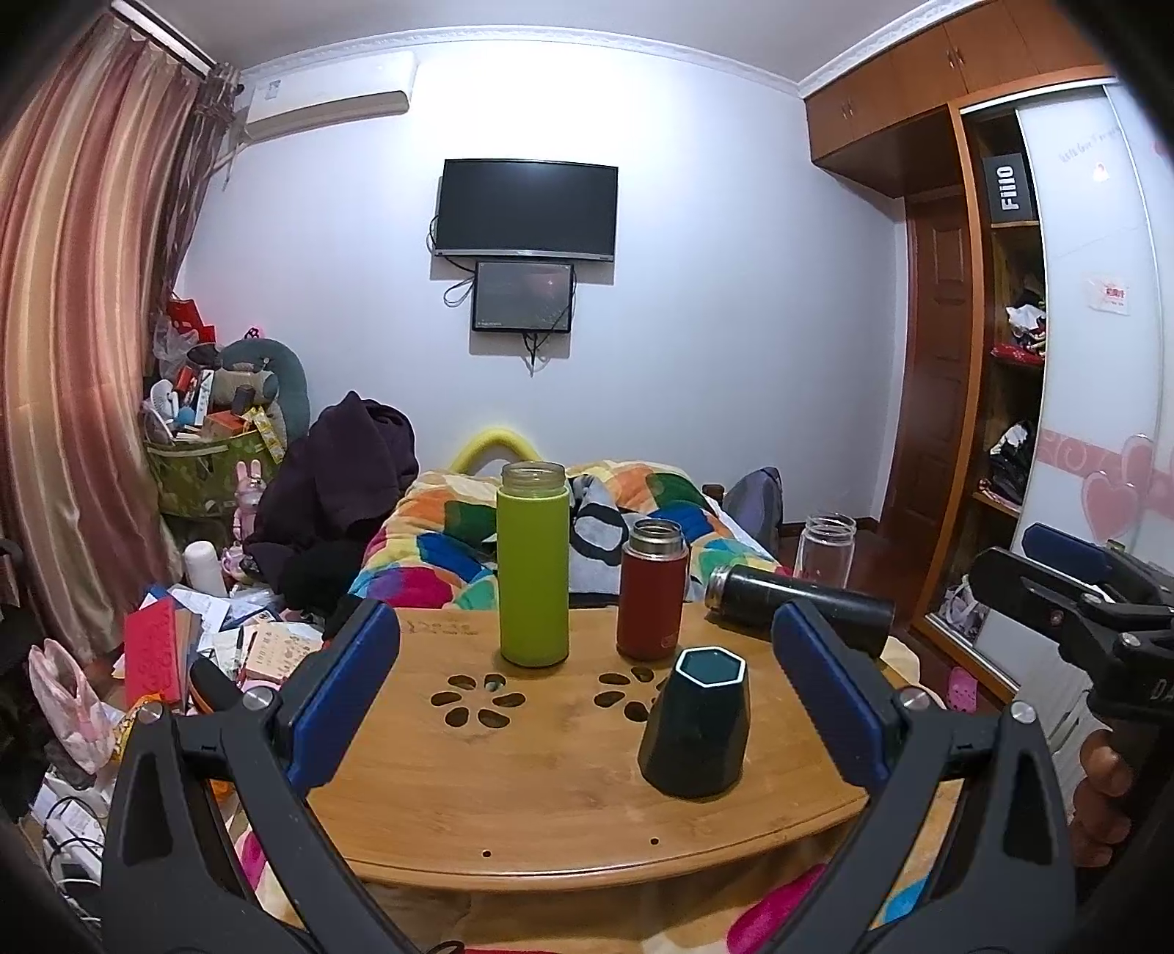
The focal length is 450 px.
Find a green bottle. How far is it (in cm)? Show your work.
Location: (533, 563)
Endpoints: (497, 564), (569, 564)
Size in pixels = 569 − 497 = 72 px
True size ≈ 6.1 cm
Depth = focal length × true size / size in pixels = 450 × 6.1 / 72 = 38.1 cm
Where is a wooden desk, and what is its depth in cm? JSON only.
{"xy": [513, 792], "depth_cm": 23.9}
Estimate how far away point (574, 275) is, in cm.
177.4
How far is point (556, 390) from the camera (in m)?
1.90
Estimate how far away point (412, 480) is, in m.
1.09
